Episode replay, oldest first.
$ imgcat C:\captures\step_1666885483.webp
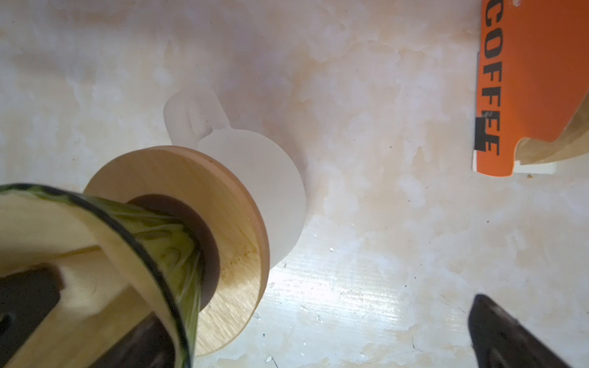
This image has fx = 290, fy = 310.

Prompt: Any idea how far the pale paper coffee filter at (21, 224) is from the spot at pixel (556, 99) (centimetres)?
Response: 20.1 centimetres

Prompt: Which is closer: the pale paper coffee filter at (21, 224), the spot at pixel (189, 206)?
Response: the pale paper coffee filter at (21, 224)

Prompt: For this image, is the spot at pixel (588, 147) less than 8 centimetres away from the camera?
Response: no

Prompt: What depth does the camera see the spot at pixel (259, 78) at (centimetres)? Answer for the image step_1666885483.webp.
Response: 21.9 centimetres

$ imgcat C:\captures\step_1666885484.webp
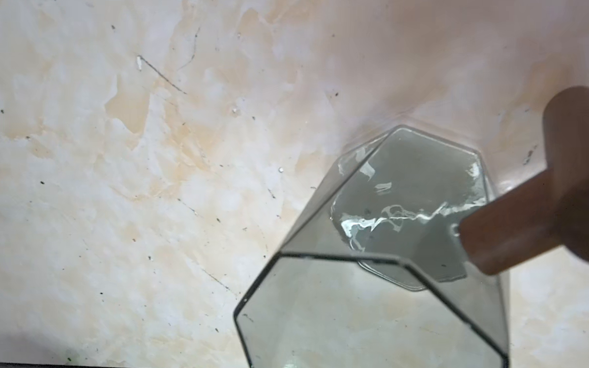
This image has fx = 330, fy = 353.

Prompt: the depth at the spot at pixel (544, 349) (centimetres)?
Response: 15.6 centimetres

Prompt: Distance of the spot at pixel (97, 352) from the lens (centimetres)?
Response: 40.1 centimetres

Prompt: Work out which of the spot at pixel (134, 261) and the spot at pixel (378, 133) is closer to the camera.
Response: the spot at pixel (378, 133)

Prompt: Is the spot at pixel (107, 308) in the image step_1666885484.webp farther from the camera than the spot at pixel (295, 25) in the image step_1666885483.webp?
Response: yes

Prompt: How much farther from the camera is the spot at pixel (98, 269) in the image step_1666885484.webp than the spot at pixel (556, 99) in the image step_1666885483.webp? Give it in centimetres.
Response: 21.9 centimetres

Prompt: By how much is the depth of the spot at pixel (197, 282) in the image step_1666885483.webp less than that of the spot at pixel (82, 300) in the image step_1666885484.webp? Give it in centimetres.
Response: 23.9 centimetres

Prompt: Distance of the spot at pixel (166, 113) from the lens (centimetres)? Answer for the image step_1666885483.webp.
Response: 24.5 centimetres

